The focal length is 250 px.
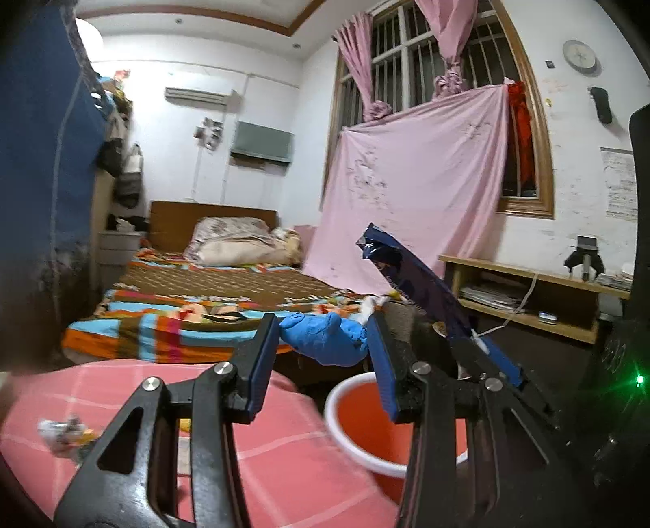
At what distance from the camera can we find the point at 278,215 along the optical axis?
9.457 ft

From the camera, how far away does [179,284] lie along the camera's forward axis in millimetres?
1244

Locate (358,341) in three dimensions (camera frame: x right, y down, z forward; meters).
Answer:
(0.018, 0.040, 0.115)

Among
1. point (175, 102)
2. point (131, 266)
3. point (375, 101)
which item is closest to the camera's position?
point (131, 266)

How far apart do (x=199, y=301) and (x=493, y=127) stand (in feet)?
5.247

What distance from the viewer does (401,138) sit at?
4.571 feet

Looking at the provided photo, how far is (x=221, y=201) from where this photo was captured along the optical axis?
2.528m

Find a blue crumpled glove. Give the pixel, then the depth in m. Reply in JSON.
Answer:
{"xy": [325, 339], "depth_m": 0.111}

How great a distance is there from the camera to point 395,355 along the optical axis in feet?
0.270

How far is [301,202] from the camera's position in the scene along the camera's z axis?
249.7cm

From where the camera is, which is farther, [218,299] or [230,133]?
[230,133]

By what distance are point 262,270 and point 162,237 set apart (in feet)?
3.880

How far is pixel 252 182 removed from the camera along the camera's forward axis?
267.9cm

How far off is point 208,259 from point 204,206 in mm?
784

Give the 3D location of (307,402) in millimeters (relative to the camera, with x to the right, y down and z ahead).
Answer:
(-20, 210, 323)

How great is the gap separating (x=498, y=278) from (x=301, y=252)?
1861 millimetres

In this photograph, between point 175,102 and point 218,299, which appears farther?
point 175,102

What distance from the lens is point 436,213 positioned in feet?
3.892
